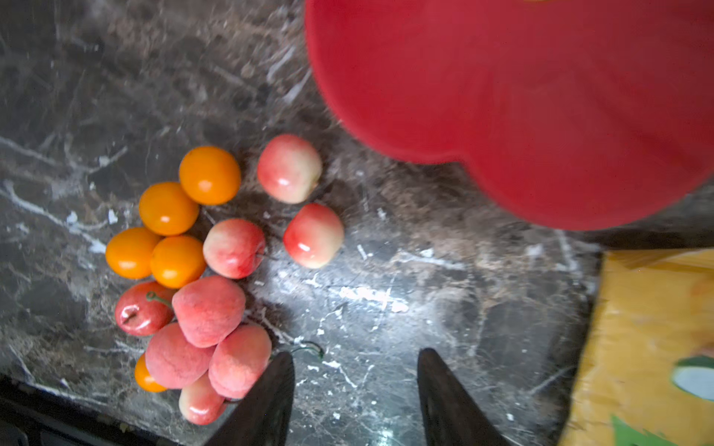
In the pointing direction, the distance still to close between the jaws and the matte pink-red round peach at (209, 302) is 5.2 centimeters.
To line the gripper up with the matte pink-red round peach at (209, 302), it needs to move 9.0 centimeters to the left.
